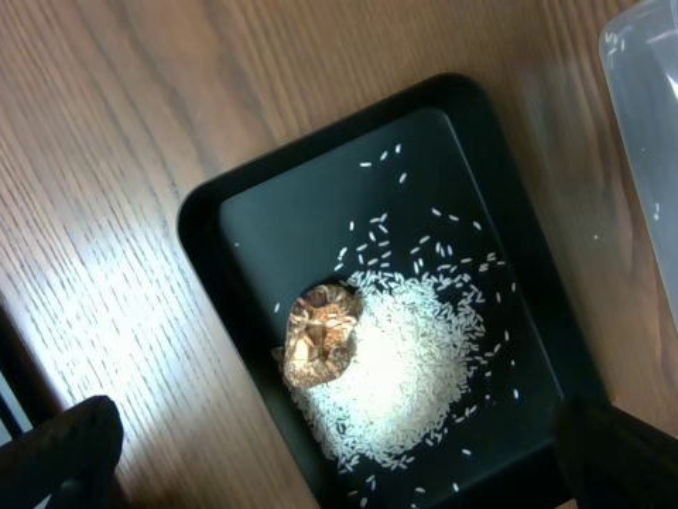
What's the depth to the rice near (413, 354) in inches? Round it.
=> 12 inches
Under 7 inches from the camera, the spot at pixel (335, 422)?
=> no
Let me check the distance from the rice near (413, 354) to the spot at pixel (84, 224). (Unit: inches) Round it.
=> 9 inches
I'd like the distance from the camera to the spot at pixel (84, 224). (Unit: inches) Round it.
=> 11 inches
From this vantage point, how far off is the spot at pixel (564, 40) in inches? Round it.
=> 12 inches
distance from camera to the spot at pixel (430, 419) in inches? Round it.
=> 12 inches
